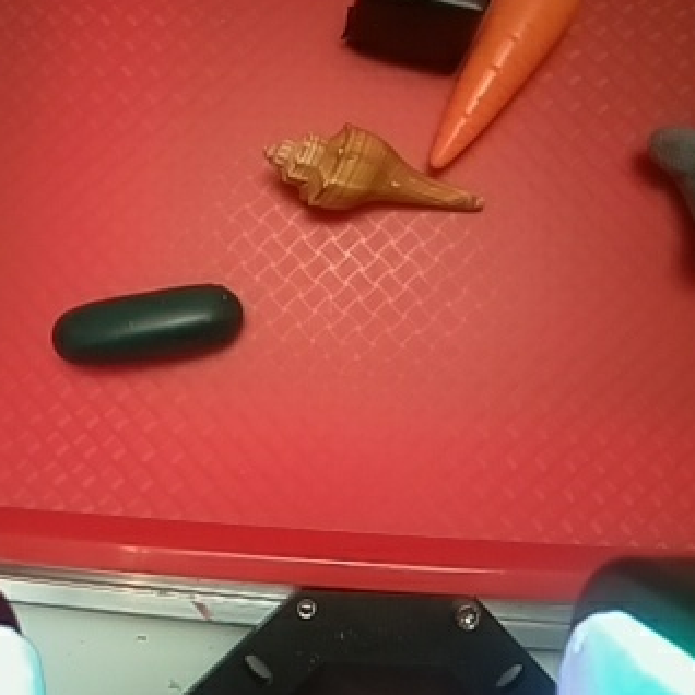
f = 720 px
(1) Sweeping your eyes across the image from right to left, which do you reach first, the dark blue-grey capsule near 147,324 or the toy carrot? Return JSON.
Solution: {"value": "the toy carrot"}
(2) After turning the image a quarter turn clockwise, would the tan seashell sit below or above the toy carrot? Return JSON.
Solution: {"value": "above"}
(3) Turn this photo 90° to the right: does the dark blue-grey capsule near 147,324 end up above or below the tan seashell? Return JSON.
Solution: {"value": "above"}
